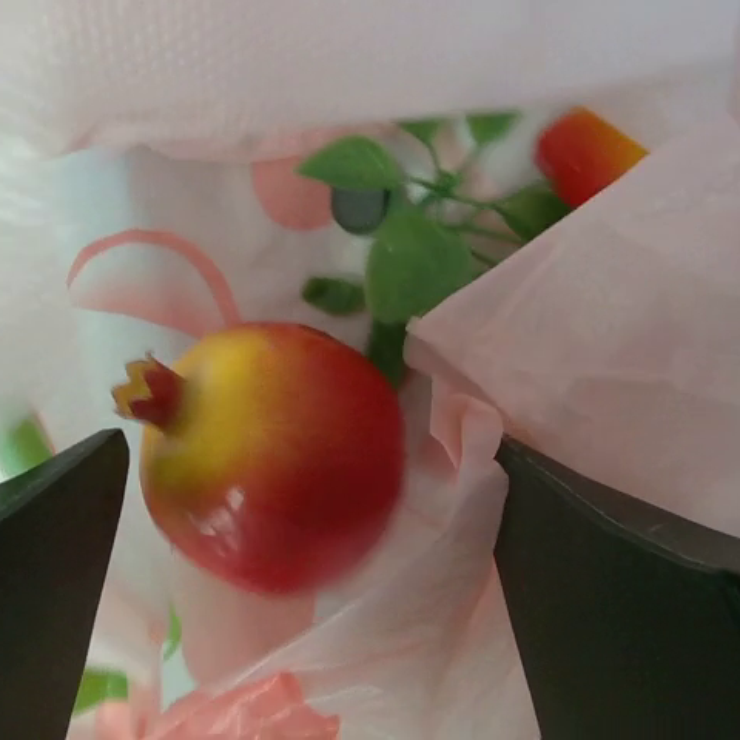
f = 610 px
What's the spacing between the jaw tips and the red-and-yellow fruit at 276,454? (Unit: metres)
That's about 0.021 metres.
